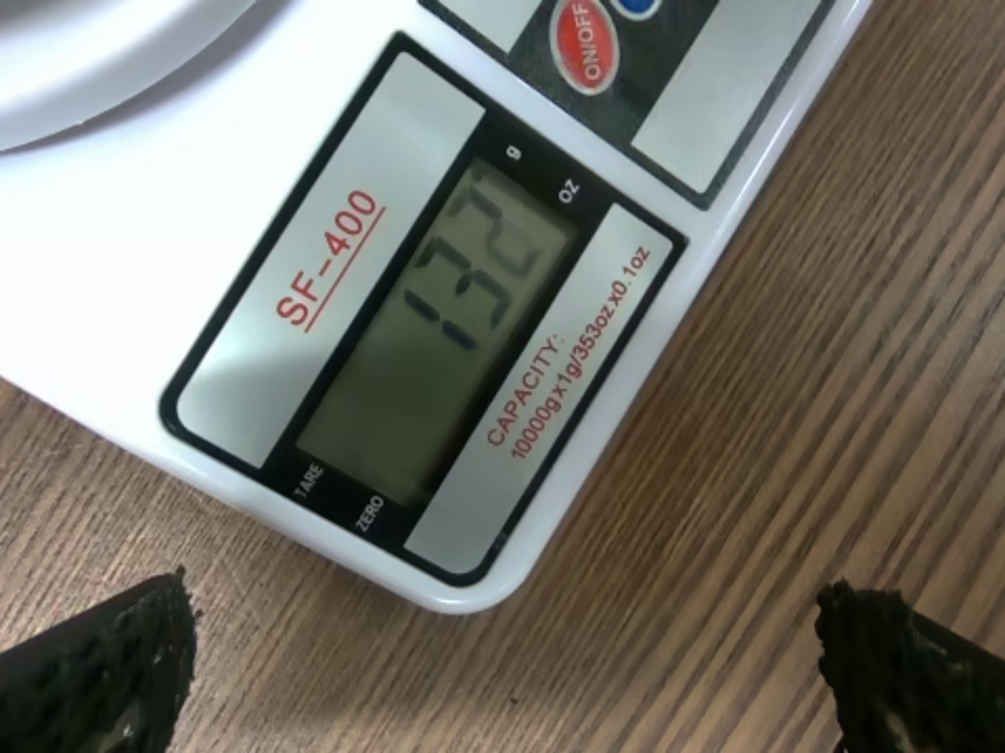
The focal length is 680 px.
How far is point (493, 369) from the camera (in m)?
0.106
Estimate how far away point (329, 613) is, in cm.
12.3
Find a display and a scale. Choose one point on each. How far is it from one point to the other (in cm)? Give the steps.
Display: pixel (390, 419), depth ≈ 10.4 cm
Scale: pixel (336, 275), depth ≈ 10.1 cm
Gap across the image ≈ 2.3 cm
Depth gap = 10.4 − 10.1 = 0.3 cm
Distance = √(gap across the image² + depth gap²) = √(2.3² + 0.3²) = 2.3 cm
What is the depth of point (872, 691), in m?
0.089
